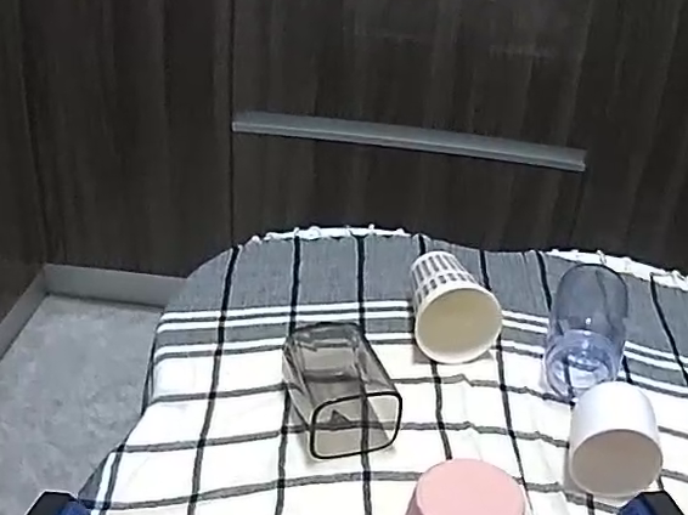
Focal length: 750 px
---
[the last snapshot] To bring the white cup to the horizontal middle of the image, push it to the left.
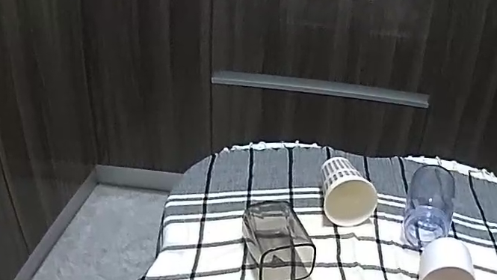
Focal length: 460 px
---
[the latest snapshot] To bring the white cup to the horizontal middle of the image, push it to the left.
